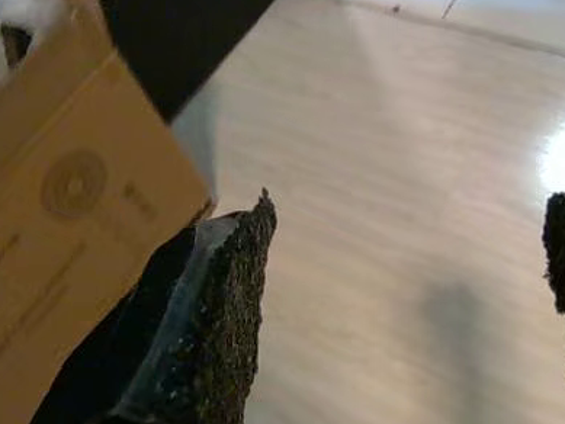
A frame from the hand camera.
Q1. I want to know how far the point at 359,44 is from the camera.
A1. 37 in

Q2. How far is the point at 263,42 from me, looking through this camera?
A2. 38 in

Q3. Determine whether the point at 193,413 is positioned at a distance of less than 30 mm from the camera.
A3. no

